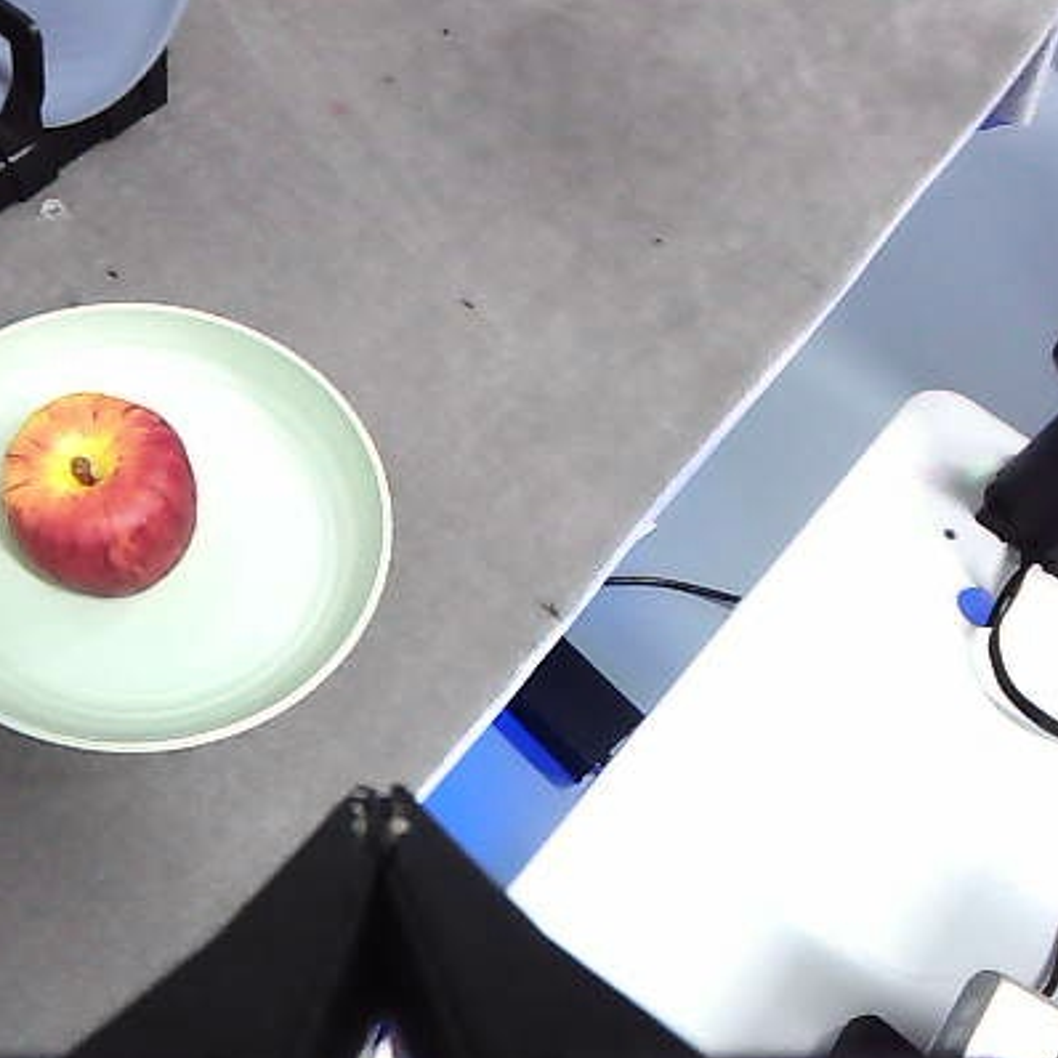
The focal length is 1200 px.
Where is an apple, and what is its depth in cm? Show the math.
Pixel: (97, 482)
Edge pixels: (27, 419), (173, 565)
Size in pixels = sqrt((173 - 27)^2 + (565 - 419)^2) = 206 px
Real size: about 7.4 cm
Distance from the camera = focal length * real size / size in pixels = 1200 * 7.4 / 206 = 43.1 cm
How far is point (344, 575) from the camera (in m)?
0.48
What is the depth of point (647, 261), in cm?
60.1
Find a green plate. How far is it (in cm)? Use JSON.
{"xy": [184, 663], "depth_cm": 46.4}
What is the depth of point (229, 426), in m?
0.51
